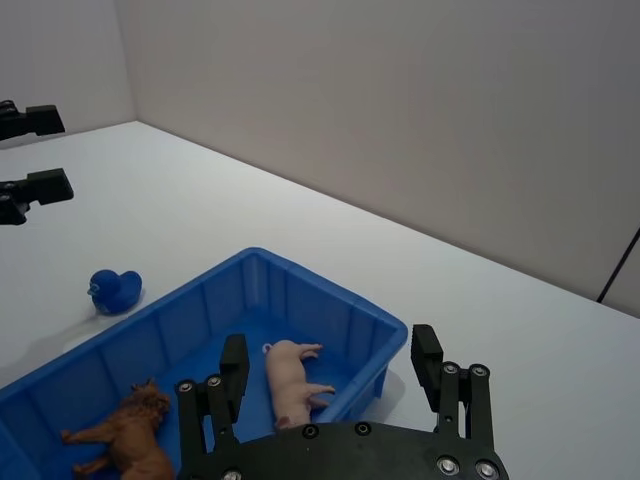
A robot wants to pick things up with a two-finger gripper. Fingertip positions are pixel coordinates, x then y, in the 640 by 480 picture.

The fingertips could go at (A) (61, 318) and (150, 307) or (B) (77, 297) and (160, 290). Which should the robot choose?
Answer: B

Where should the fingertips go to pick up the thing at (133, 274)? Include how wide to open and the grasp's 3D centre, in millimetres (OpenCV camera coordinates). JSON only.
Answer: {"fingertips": [[87, 320], [148, 272]], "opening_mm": 82, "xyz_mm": [-207, 56, 411]}

